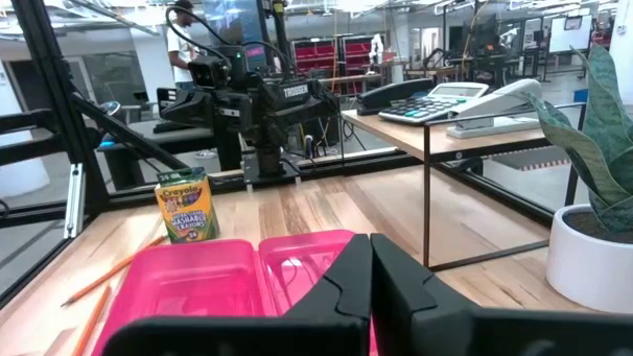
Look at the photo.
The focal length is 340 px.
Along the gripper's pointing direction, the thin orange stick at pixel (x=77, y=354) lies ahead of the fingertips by 15.8 cm.
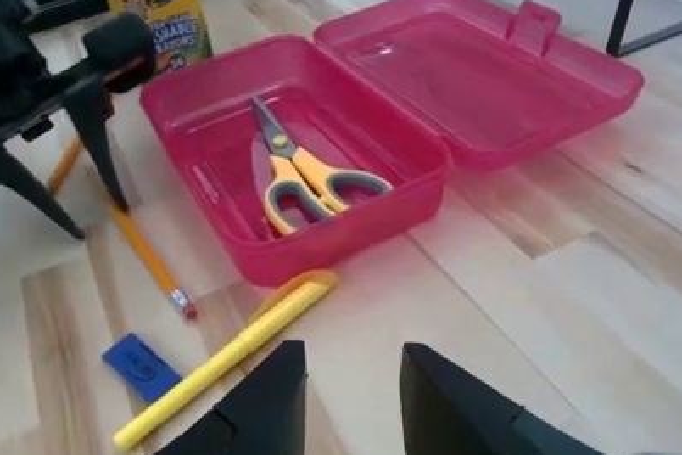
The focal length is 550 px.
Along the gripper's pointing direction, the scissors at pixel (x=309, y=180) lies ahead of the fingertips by 25.2 cm.
